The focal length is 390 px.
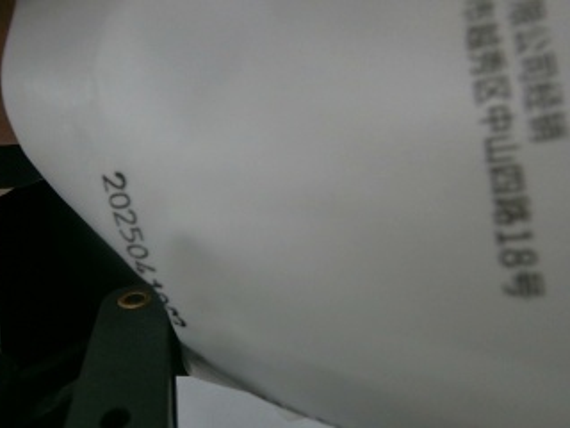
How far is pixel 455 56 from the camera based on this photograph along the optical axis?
0.052 metres

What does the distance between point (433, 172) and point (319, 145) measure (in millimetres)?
16

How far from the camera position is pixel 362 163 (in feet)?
0.182

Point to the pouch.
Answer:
[351,205]

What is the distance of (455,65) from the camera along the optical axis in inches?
2.04

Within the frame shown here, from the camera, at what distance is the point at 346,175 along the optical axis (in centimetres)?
5.6

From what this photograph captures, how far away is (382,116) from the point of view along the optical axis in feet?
0.179

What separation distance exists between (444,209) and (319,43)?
0.097 feet

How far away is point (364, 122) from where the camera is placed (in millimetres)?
55

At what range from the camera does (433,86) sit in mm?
53

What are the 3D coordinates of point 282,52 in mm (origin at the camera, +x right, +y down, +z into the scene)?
(0, -25, 59)

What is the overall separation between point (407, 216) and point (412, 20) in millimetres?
27

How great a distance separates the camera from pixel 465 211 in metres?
0.052

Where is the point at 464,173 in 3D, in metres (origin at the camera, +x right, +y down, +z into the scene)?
(0.023, -0.005, 0.052)
